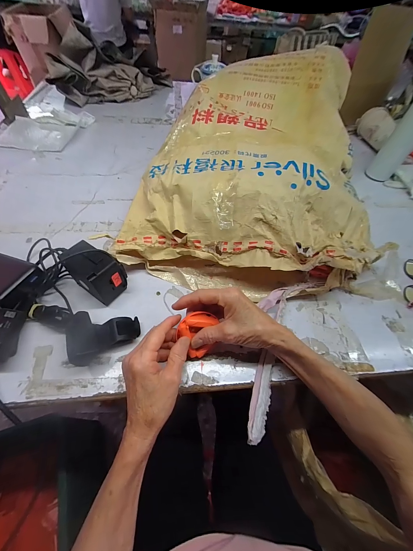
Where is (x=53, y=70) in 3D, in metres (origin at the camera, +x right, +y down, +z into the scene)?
(-0.480, -0.644, 0.681)

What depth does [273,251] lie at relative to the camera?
0.331m

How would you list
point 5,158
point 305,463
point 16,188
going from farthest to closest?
point 5,158 → point 16,188 → point 305,463

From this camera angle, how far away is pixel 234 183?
1.095 ft

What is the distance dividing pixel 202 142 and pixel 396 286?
0.449m

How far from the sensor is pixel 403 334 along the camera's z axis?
350 mm

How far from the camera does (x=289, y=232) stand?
34.1cm

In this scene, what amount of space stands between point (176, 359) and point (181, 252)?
17.5 cm

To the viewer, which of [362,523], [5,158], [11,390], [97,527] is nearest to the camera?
[97,527]

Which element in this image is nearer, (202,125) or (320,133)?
(202,125)

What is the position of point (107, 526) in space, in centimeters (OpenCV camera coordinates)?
(-9.8, 24.7, 21.4)

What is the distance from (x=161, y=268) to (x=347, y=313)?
0.331 meters

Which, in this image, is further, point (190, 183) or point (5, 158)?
point (5, 158)

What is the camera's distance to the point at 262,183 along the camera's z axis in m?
0.335

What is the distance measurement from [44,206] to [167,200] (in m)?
0.304

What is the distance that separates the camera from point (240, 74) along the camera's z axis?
0.519 metres

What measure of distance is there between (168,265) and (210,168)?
0.590ft

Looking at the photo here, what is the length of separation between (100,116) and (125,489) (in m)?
0.965

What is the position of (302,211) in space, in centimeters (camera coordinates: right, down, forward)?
(15.7, -10.5, 35.7)

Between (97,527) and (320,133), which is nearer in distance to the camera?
(97,527)

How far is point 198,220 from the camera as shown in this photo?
1.140 feet

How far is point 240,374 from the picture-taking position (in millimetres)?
302

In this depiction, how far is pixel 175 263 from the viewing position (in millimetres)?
397
